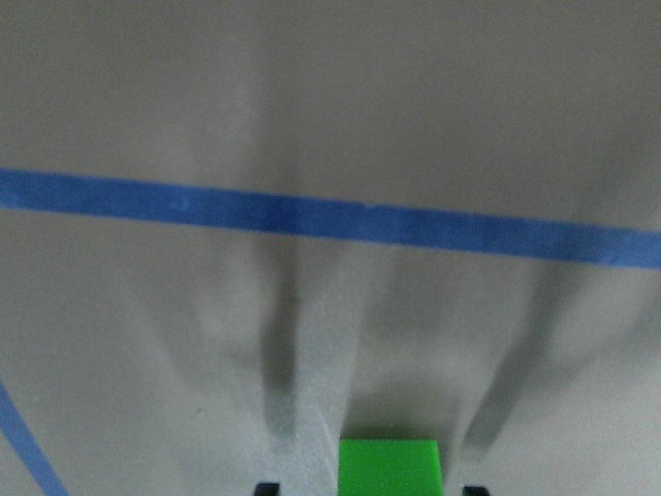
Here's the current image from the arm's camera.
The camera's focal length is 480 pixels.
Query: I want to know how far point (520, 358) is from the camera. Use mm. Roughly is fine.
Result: 127
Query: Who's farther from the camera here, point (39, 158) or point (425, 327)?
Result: point (425, 327)
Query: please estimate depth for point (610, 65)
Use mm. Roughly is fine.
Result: 79
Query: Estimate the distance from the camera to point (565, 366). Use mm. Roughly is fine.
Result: 129
